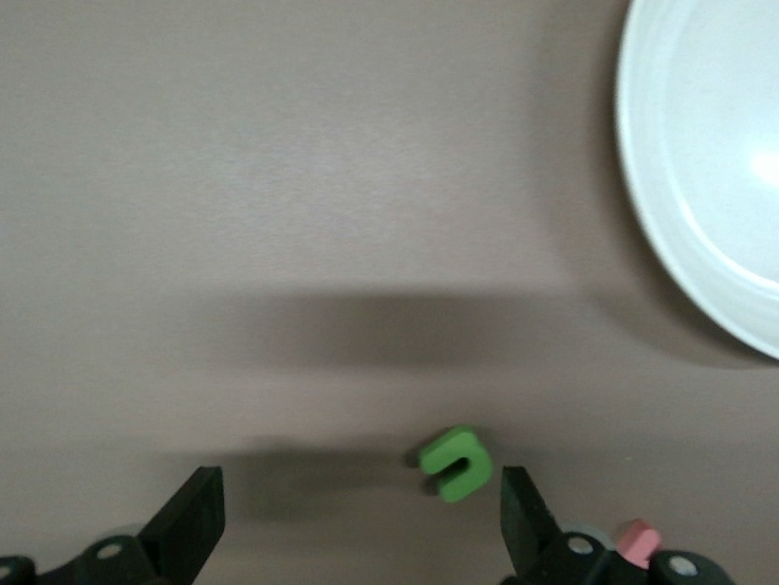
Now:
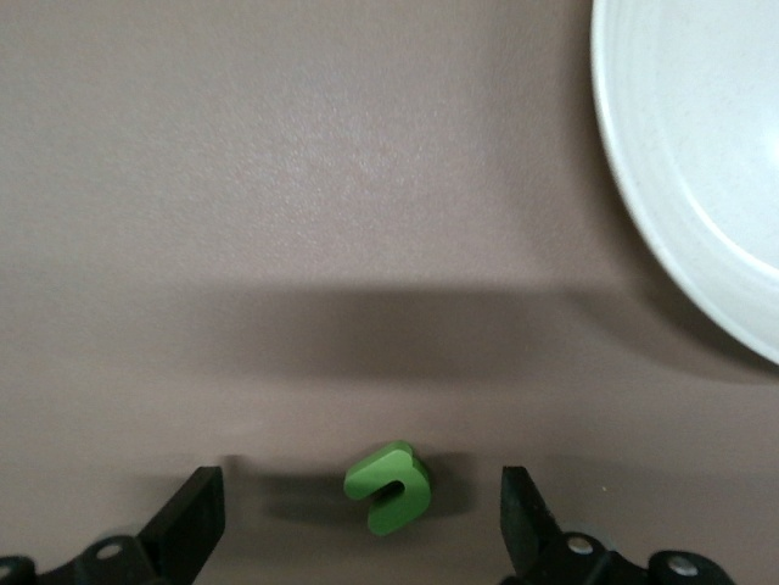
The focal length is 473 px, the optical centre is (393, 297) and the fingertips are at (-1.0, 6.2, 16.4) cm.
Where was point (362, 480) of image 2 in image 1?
[436, 458]
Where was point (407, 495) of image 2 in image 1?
[472, 469]
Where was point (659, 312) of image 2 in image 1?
[669, 311]
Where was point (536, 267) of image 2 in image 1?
[559, 272]
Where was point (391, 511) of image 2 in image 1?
[459, 482]
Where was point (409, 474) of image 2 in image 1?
[474, 452]
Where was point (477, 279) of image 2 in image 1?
[496, 280]
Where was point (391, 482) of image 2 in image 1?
[459, 459]
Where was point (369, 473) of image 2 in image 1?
[442, 452]
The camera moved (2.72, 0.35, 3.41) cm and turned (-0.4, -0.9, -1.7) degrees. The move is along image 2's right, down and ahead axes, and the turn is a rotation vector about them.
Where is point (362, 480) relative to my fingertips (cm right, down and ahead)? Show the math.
In image 1: (436, 458)
Lens distortion: small
With the camera's turn undone = (436, 458) rotated by (0.4, 0.9, 1.7) degrees = (439, 456)
Parallax in x = 439 - 362 = 77 px
Pixels from centre = 439 - 393 = 46 px
Depth = (focal length × move right - pixels from centre × move ahead) / parallax = (473 × 2.72 - 46 × 3.41) / 77 = (1286.56 - 156.86) / 77 = 1129.7 / 77 = 14.7 cm
Right of the camera = (x - centre x) × depth / focal length = (362 - 393) × 14.7 / 473 = -1.0 cm
Down from the camera = (y - centre y) × depth / focal length = (480 - 297) × 14.7 / 473 = 5.7 cm
Offset = (right, down, depth) - fingertips = (-1.0, 5.7, 14.7) - (-1.0, 6.2, 16.4) = (0.0, -0.5, -1.7) cm
If I closed now, would that point be between the fingertips? yes
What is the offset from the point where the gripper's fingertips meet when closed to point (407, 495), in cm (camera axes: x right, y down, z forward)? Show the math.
In image 1: (472, 469)
Lens distortion: small
With the camera's turn undone = (472, 469) rotated by (0.4, 0.9, 1.7) degrees = (474, 468)
Parallax in x = 474 - 407 = 67 px
Pixels from centre = 474 - 393 = 81 px
Depth = (focal length × move right - pixels from centre × move ahead) / parallax = (473 × 2.72 - 81 × 3.41) / 67 = (1286.56 - 276.21) / 67 = 1010.35 / 67 = 15.1 cm
Right of the camera = (x - centre x) × depth / focal length = (407 - 393) × 15.1 / 473 = 0.4 cm
Down from the camera = (y - centre y) × depth / focal length = (495 - 297) × 15.1 / 473 = 6.3 cm
Offset = (right, down, depth) - fingertips = (0.4, 6.3, 15.1) - (-1.0, 6.2, 16.4) = (1.4, 0.1, -1.3) cm
If I closed now, would that point be between the fingertips? yes
